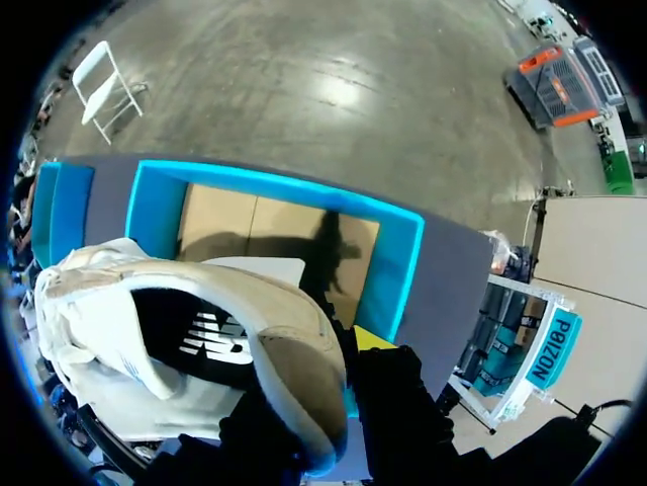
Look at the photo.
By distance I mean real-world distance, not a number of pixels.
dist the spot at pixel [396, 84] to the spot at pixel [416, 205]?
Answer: About 0.888 metres, straight-line.
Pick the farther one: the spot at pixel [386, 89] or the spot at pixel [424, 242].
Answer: Probably the spot at pixel [386, 89].
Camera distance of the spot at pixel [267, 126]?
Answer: Estimated at 1.040 metres.
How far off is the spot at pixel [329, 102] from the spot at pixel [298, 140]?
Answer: Around 0.322 metres.
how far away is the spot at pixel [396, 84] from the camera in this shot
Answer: Maybe 1.119 metres.
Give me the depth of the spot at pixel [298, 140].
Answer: The spot at pixel [298, 140] sits about 1.081 metres away.
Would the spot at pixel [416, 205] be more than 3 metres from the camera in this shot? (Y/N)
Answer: N
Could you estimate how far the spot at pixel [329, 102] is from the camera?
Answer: About 1.076 metres from the camera.
